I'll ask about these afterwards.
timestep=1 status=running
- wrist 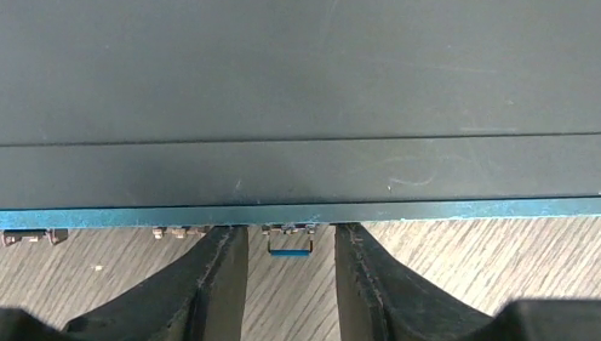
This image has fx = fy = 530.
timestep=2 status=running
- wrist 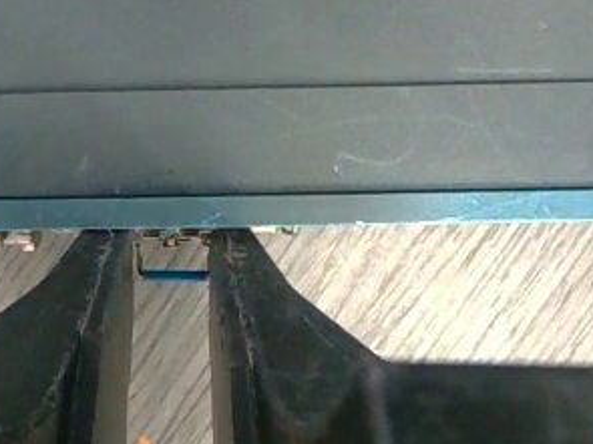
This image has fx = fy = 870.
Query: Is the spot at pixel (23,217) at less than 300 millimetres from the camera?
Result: yep
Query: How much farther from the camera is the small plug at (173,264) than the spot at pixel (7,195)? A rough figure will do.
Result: ~47 millimetres
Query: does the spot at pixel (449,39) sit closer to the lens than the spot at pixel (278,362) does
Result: nope
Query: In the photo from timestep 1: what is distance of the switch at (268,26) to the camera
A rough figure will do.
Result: ~124 millimetres
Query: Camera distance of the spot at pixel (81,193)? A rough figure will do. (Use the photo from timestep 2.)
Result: ~125 millimetres
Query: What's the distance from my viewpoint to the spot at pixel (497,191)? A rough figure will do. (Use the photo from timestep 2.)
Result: ~131 millimetres
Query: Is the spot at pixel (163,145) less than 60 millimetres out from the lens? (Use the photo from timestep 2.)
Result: nope
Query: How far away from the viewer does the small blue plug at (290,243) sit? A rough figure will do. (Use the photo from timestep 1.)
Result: ~168 millimetres
